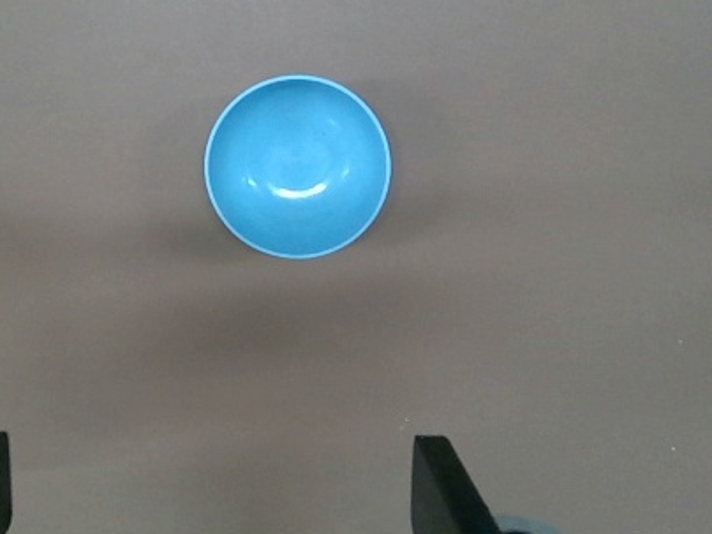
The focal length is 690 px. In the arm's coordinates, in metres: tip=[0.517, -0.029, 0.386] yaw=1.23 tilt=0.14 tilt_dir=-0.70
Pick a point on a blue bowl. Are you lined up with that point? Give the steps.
Blue bowl: at (296, 150)
Going straight down, the gripper lands at: (268, 167)
Error right in the image ≈ 0.022 m
Error up in the image ≈ 0.012 m
Image right, in the arm's axes = (cos(yaw), sin(yaw)) = (cos(1.23), sin(1.23)) = (0.334, 0.942)
Image up, in the arm's axes = (-sin(yaw), cos(yaw)) = (-0.942, 0.334)
Move = error right × image right + error up × image up = 0.022 × (0.334, 0.942) + 0.012 × (-0.942, 0.334) = (-0.004, 0.025) m
Target = tip + move = (0.517, -0.029) + (-0.004, 0.025) = (0.513, -0.004) m
Distance to move = √((-0.004)² + 0.025²) = 0.025 m
Lined up (within 0.02 m)? 0.025 ≥ 0.02, so no
